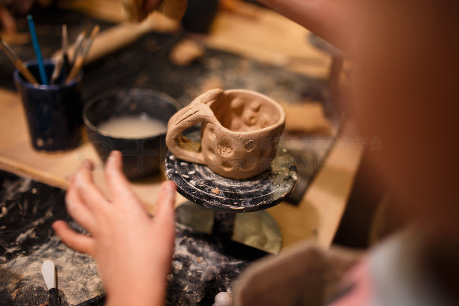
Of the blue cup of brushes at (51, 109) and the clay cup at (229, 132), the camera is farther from the blue cup of brushes.
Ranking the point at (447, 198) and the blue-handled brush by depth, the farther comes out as the blue-handled brush.
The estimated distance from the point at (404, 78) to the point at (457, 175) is 2.1 in.
